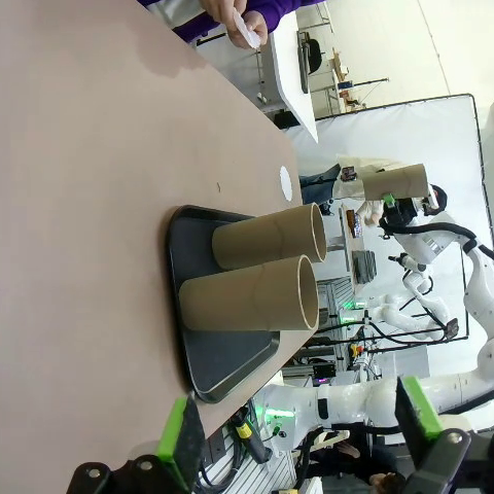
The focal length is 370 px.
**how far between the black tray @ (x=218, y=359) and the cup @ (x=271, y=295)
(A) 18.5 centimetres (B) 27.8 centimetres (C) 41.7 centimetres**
A

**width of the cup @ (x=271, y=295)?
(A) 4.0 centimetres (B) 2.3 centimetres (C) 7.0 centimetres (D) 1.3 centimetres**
C

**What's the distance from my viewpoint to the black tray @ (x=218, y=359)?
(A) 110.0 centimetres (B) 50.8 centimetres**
B

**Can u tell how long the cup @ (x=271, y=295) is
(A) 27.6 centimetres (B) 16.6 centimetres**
B

